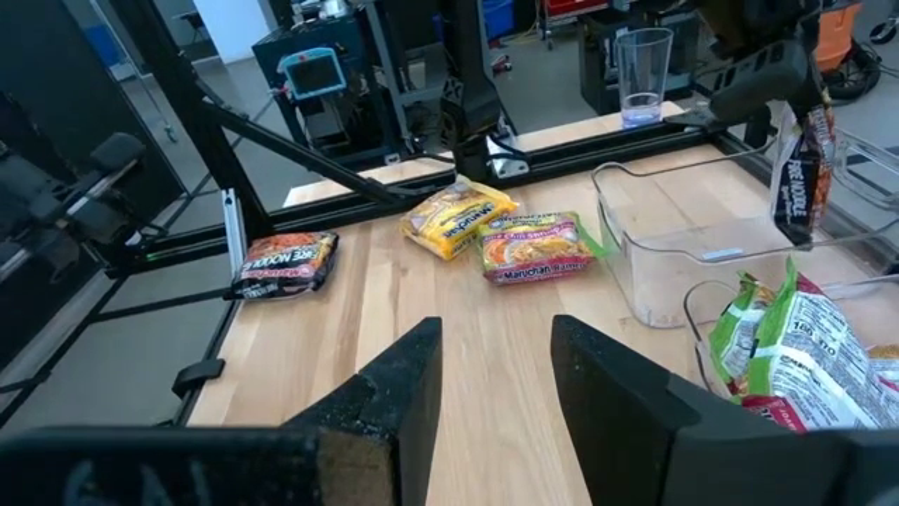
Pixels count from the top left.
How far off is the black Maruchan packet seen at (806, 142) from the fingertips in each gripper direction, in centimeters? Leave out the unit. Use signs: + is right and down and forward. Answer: (28.7, -1.3, 29.0)
